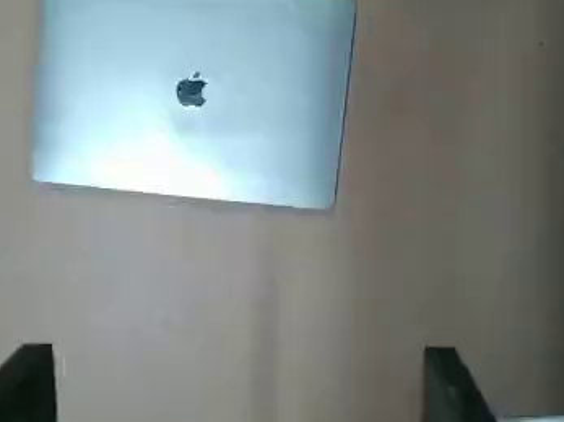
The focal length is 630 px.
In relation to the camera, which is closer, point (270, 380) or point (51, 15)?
point (51, 15)

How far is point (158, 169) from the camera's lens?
62.8cm

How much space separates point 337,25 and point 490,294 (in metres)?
0.32

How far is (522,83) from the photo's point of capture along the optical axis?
0.63 meters

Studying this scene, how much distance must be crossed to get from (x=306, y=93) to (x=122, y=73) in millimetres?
182

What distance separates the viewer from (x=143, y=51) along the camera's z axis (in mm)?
607

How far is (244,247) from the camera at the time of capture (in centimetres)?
64.6

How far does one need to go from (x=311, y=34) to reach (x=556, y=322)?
0.39 metres

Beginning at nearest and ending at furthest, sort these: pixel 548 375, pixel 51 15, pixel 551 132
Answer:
pixel 51 15 → pixel 551 132 → pixel 548 375

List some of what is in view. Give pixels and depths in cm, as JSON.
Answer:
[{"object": "laptop", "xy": [194, 86], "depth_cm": 61.5}]

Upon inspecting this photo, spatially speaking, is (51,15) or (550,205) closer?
(51,15)

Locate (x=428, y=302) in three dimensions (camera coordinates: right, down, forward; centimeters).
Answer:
(15.1, 9.4, 66.4)

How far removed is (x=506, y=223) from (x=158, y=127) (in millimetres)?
366

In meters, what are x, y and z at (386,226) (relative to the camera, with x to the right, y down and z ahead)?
(0.106, 0.015, 0.649)

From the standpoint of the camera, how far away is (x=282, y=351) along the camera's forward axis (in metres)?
0.67

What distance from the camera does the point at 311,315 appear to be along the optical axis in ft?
2.17

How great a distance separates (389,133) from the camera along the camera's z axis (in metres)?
0.63

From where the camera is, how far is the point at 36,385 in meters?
0.14
